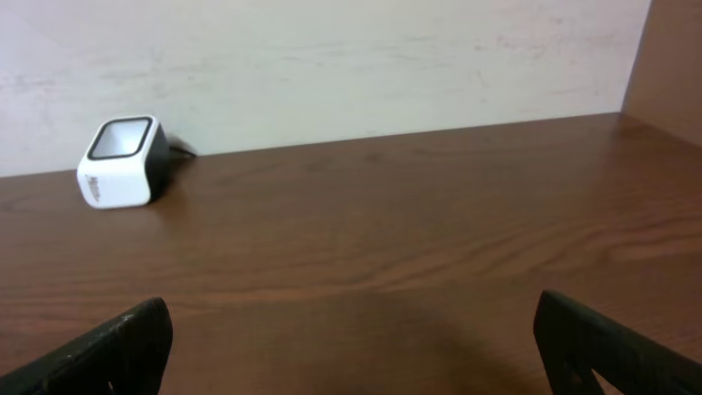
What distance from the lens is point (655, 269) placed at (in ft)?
1.054

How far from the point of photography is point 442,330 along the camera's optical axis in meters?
0.282

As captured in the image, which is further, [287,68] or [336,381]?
[287,68]

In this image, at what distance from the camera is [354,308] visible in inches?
12.03

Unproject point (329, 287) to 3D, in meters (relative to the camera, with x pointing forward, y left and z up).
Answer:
(0.329, 0.019, -0.082)

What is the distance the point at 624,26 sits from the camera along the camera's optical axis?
1.860ft

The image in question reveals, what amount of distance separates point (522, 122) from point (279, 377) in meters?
0.572

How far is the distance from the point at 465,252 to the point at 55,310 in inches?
15.29

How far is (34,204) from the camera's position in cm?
50.0

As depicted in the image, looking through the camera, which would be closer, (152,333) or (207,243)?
(152,333)

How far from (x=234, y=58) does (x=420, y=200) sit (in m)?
0.340

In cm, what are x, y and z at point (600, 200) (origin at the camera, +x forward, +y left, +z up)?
(41.6, -28.6, -0.3)

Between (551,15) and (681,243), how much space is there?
14.83 inches

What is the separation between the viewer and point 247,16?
50.1cm

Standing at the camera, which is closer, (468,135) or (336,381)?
(336,381)

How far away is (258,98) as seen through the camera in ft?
1.841

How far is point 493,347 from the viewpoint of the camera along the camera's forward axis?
0.875 ft

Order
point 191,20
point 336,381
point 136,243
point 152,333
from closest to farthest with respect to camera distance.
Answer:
point 152,333
point 336,381
point 136,243
point 191,20

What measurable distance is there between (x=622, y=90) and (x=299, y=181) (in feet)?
1.871

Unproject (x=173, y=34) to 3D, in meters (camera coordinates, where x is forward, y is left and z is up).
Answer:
(0.503, 0.251, 0.231)

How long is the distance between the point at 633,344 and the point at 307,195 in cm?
41.4

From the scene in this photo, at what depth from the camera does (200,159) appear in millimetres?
591

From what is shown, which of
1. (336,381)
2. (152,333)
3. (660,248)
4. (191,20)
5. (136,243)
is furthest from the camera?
(191,20)
